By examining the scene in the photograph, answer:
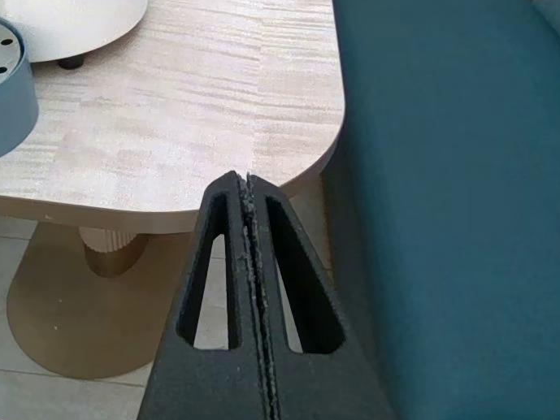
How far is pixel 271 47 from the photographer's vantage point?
46.1cm

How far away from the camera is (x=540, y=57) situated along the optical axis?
1.160 metres

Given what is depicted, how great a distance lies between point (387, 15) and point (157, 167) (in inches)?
39.77

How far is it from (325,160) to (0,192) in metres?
0.219

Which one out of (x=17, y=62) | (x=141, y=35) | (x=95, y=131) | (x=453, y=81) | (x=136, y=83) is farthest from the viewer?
(x=453, y=81)

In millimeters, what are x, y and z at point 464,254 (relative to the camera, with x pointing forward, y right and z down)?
(751, 243, 60)

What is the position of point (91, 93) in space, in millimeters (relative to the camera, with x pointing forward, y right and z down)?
(382, -144, -89)

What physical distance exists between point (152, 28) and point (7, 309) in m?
0.825

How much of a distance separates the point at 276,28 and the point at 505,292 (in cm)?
45.8

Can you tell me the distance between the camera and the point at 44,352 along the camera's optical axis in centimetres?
98.3

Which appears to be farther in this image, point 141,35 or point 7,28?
point 141,35

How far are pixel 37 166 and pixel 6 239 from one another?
96.4 centimetres

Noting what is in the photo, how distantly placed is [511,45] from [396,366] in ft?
2.721

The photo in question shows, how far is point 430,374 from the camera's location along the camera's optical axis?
0.621 meters

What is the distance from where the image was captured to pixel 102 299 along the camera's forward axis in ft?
3.574

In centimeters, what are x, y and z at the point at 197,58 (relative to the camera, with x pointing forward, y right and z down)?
(43.5, -7.1, -12.8)

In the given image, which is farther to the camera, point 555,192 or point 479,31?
point 479,31

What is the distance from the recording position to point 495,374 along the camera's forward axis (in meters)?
0.634

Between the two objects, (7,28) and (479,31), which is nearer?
(7,28)

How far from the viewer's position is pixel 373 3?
1.240 m

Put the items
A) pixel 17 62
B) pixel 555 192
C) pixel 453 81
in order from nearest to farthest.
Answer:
pixel 17 62 → pixel 555 192 → pixel 453 81

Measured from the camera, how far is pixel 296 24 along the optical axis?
1.631 ft

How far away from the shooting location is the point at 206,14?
488mm
